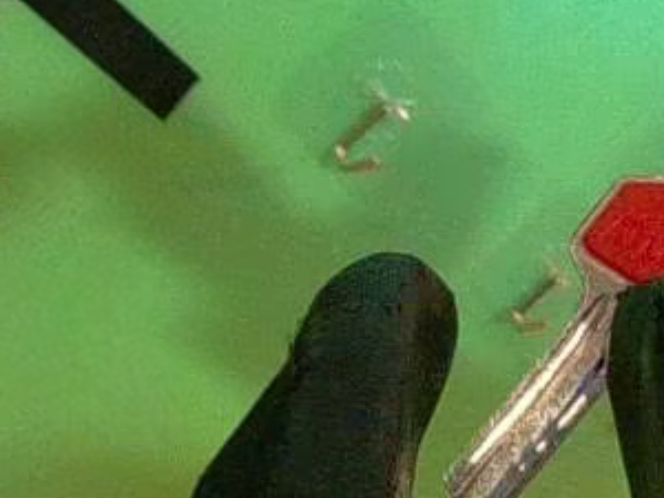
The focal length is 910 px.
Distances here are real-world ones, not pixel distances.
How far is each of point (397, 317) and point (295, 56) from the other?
0.188 meters

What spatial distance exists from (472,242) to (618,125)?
0.214ft

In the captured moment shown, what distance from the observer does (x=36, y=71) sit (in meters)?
0.247

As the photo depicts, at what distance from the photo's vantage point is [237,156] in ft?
0.894

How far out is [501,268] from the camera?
32.1cm

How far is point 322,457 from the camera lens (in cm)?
6.7

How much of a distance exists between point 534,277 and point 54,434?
0.559 ft

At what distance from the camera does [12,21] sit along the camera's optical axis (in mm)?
240

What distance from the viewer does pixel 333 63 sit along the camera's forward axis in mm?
266

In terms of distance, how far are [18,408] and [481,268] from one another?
156 millimetres

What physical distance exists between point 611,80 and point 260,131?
0.120 m

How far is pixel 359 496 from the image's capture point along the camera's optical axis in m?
0.064

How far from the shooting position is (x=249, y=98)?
0.265m

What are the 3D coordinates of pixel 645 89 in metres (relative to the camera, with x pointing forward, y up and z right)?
(0.301, 0.055, 0.108)

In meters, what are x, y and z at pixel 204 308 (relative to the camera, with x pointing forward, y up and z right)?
(0.294, -0.019, -0.039)

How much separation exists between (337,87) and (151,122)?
0.054m

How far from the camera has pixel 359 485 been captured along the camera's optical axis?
65 millimetres

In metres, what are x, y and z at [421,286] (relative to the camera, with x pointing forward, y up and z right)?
(0.094, -0.004, 0.009)
